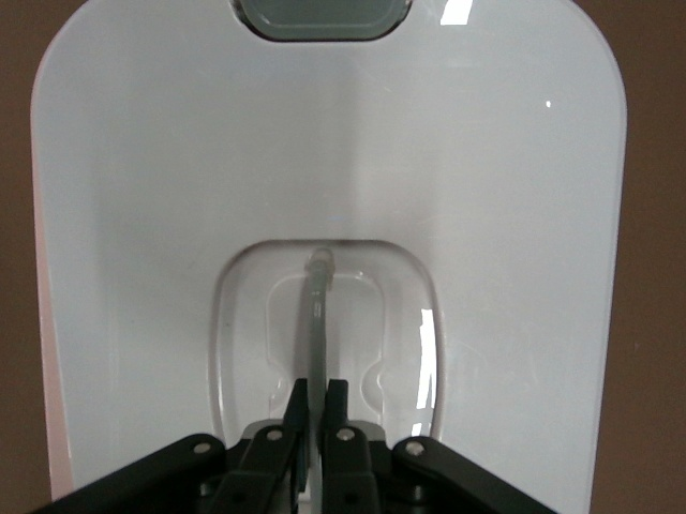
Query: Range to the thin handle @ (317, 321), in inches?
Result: The camera is 6.6 in from the thin handle @ (317, 321).
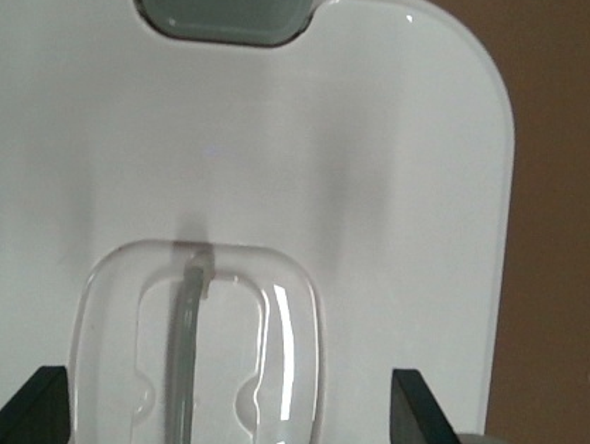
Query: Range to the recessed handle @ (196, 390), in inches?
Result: The camera is 8.6 in from the recessed handle @ (196, 390).
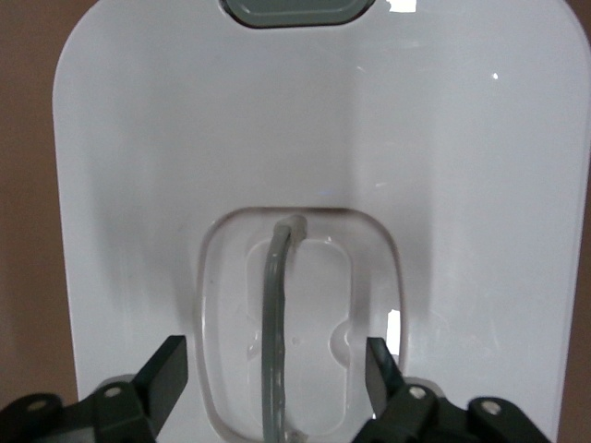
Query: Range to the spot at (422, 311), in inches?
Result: The camera is 6.0 in from the spot at (422, 311).
